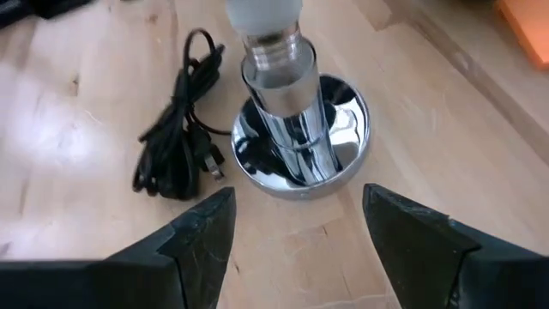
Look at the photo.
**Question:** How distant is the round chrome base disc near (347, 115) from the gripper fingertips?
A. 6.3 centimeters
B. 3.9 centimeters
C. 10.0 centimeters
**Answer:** C

